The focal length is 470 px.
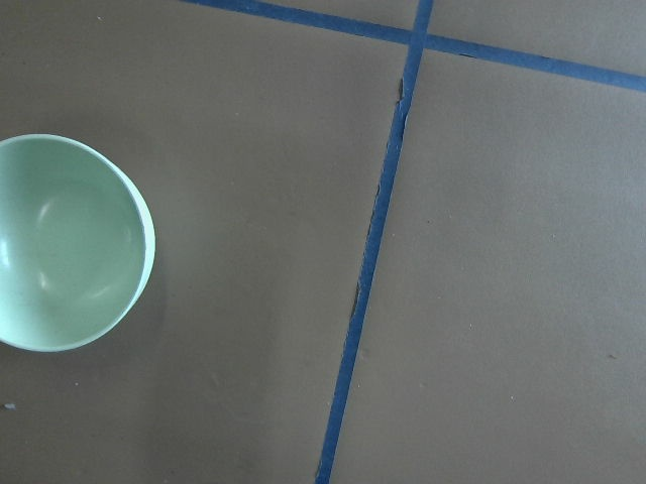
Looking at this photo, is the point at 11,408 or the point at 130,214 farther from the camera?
the point at 11,408

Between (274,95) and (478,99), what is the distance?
0.479 feet

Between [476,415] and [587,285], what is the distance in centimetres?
12.4

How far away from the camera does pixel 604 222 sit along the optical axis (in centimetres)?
33.4

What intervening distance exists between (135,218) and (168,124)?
72 millimetres

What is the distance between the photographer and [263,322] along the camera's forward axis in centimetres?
34.5

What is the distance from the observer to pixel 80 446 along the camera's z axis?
1.163 ft

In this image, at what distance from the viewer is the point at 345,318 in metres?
0.343

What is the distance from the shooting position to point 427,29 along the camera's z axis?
0.329m

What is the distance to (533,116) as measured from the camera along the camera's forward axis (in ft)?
1.085

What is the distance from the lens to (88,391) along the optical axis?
353mm

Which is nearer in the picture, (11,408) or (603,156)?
(603,156)

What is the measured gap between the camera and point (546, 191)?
0.333 metres

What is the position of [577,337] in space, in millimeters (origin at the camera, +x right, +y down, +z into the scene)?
(184, 70, 339)

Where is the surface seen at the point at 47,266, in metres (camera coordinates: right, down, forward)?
(-0.199, 0.019, 0.335)

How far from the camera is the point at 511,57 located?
328 millimetres

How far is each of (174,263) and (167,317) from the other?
1.60 inches

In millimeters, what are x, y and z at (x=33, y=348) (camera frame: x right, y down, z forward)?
(-186, 69, 298)

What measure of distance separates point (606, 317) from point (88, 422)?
39.3cm

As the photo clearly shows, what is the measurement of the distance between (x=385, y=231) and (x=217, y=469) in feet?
0.719
